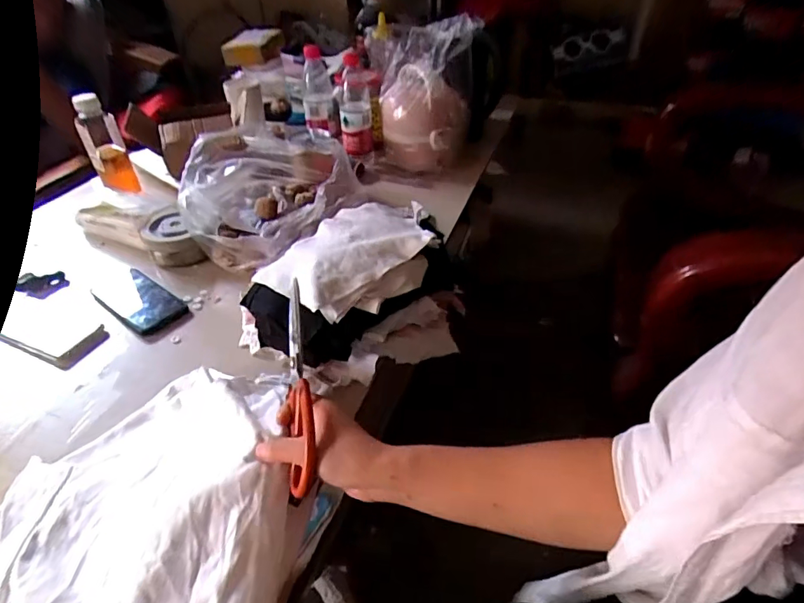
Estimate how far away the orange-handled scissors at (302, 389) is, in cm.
44.4
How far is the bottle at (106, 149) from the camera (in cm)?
86.1
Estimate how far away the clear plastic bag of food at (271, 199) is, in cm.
79.6
